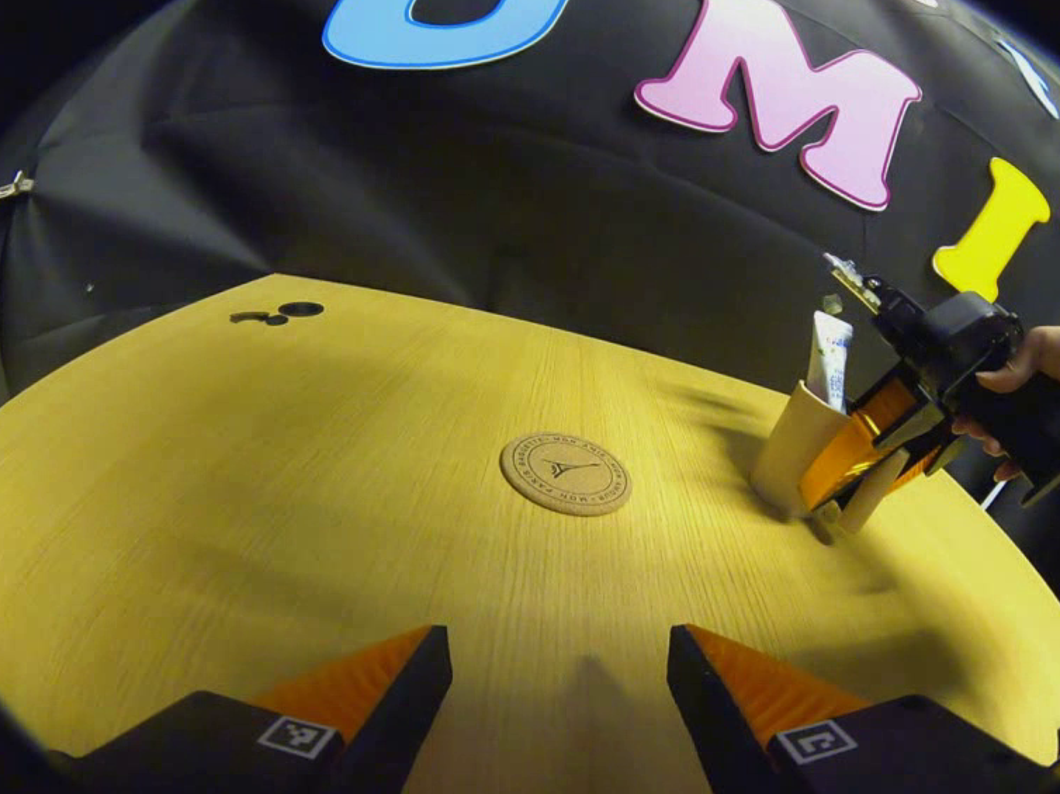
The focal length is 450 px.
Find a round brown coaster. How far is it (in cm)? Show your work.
Position in the image: (563, 470)
Endpoints: (503, 453), (627, 494)
Apparent size = sqrt((627 - 503)^2 + (494 - 453)^2) = 131 px
Physical size ≈ 8.9 cm
Depth = focal length * physical size / apparent size = 450 * 8.9 / 131 = 30.6 cm
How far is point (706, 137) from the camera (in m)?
0.381
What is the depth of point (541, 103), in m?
0.355
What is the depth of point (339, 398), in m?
0.305
